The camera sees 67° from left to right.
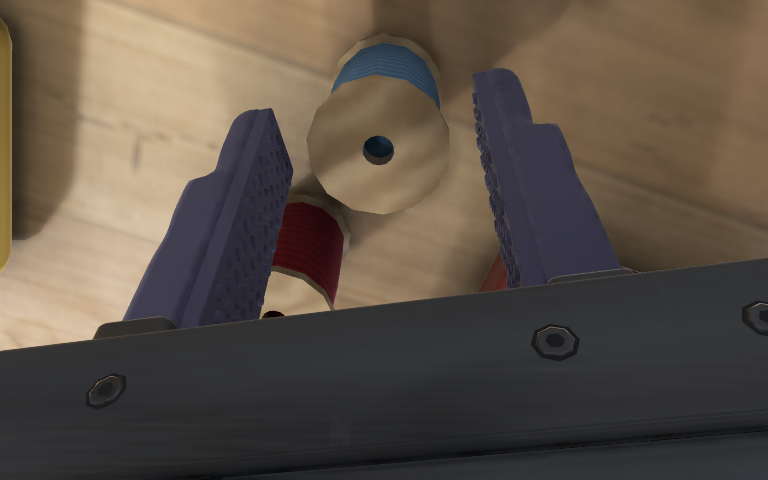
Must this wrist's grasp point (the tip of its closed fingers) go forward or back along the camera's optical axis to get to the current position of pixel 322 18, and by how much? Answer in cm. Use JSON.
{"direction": "forward", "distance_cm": 2.8}

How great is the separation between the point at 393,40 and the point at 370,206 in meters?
0.058

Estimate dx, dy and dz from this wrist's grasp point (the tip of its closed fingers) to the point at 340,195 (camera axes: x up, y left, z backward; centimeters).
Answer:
(-1.8, 1.0, -0.1)

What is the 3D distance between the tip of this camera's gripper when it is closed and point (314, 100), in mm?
49

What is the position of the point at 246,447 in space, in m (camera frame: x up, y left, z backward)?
(-0.021, 0.014, -0.057)

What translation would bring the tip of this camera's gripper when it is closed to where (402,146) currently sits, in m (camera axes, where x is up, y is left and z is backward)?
(-0.007, -0.006, 0.007)

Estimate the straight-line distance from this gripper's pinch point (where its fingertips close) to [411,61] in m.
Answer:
0.026

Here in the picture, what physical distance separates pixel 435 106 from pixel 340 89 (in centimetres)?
2.3

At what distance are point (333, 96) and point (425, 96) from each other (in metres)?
0.022

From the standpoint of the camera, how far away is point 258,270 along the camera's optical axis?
12.1 centimetres

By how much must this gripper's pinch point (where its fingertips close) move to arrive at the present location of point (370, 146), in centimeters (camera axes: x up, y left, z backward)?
(-0.6, 0.2, 0.1)

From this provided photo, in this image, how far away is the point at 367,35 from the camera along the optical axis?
0.180m

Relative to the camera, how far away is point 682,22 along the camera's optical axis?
0.174 m

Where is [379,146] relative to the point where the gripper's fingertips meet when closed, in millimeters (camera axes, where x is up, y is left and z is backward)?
(-6, -1, 1)

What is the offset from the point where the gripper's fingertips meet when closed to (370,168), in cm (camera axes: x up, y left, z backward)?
(-1.2, 0.2, 0.4)

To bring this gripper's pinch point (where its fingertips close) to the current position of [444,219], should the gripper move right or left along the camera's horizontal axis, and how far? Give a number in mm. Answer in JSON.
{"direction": "right", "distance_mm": 24}

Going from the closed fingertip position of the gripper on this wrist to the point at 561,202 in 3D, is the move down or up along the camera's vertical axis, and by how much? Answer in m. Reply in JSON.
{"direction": "down", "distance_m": 0.024}

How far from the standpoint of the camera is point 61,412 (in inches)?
2.56

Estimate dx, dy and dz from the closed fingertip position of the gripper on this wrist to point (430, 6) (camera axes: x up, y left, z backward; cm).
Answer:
(4.1, -1.6, -2.5)

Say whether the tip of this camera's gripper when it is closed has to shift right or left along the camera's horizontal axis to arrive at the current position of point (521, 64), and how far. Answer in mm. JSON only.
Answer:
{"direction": "right", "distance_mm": 45}
